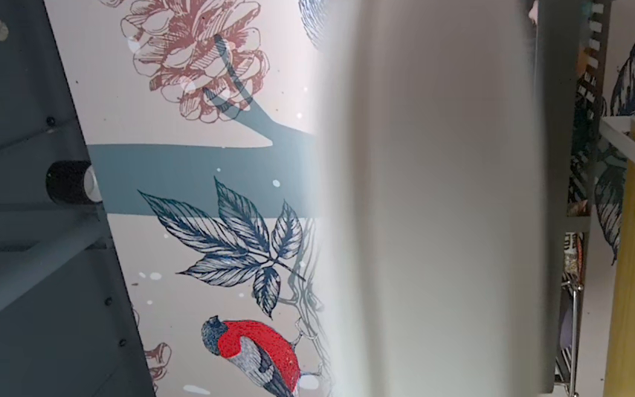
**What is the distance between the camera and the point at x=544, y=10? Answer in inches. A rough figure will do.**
About 14 inches from the camera.

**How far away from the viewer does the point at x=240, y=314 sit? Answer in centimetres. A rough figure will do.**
About 75 centimetres from the camera.

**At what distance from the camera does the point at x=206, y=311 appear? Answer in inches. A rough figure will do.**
That's 30 inches.

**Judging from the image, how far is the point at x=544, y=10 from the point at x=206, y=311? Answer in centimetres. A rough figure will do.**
I'd say 58 centimetres.

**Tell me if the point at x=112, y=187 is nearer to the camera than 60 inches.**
Yes.

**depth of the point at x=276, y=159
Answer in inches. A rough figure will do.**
It's 26 inches away.

